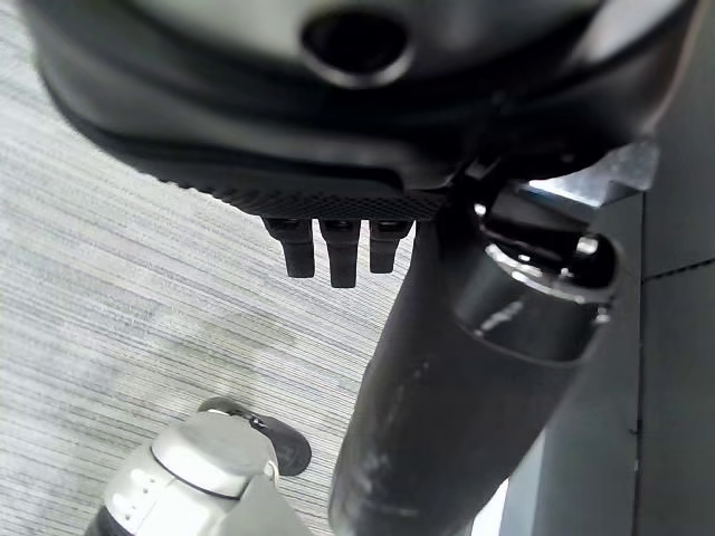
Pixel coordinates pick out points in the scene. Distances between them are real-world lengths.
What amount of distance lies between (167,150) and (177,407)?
0.58 meters

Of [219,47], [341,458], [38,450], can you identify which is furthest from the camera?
[38,450]

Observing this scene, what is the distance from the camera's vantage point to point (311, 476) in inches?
22.97

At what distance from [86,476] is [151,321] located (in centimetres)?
22.5

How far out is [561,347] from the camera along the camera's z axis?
0.07 m

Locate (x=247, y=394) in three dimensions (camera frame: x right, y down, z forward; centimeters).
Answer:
(-21.4, 19.1, 57.0)

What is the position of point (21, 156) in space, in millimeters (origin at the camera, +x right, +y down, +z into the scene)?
(-545, -192, 515)

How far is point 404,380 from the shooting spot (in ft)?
0.28

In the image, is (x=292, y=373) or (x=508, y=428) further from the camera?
(x=292, y=373)

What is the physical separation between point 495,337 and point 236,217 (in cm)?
63.3

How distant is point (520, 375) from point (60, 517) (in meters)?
0.66

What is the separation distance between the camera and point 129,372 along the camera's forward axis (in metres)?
0.51

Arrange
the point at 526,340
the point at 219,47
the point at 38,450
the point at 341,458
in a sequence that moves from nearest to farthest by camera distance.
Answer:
the point at 219,47, the point at 526,340, the point at 341,458, the point at 38,450

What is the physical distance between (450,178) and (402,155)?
0.040 ft

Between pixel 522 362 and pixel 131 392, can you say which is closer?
pixel 522 362

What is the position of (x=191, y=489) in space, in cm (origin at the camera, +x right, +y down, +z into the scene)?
(-13.7, 15.6, 25.4)

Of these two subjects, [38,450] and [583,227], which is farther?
[38,450]

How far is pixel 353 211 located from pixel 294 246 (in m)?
0.07

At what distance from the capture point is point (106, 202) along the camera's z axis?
0.55 metres

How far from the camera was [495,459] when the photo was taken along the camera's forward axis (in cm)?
8.3

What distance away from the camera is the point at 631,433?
68.1 cm

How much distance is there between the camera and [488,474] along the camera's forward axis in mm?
85

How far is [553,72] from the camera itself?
49mm
